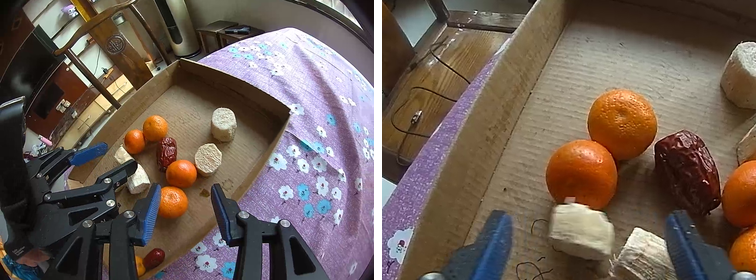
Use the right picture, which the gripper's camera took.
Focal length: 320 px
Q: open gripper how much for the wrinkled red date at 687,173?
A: ~29 mm
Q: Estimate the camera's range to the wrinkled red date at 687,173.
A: ~145 mm
